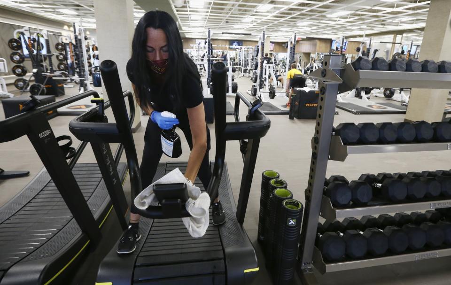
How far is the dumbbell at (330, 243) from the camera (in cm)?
157.1
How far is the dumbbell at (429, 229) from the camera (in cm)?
172.0
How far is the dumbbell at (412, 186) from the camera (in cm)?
156.4
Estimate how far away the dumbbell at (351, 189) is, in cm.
149.3
